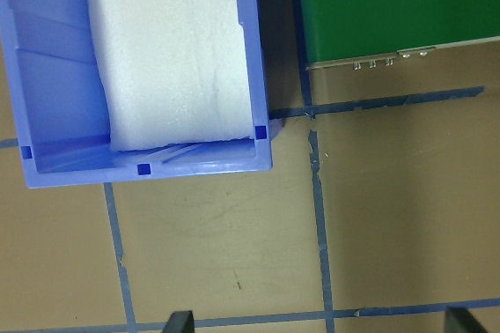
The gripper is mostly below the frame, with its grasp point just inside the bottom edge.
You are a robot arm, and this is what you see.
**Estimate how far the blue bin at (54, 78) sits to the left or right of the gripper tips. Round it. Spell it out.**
Twenty-one centimetres to the left

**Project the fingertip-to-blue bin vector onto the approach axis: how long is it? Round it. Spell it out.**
Twenty-one centimetres

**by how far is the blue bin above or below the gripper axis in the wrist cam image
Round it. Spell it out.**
Twelve centimetres up

